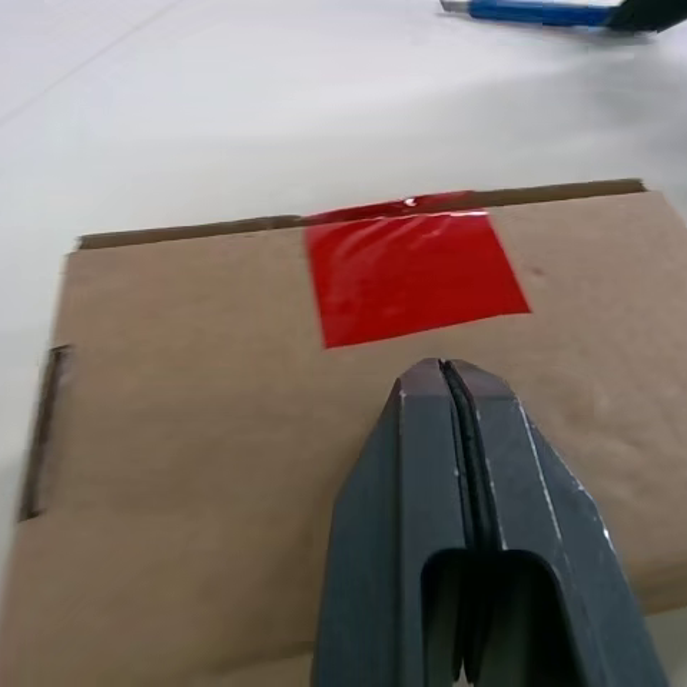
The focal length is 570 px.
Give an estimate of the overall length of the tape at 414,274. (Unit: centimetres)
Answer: 4.2 cm
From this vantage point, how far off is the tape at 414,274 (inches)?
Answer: 4.7 in
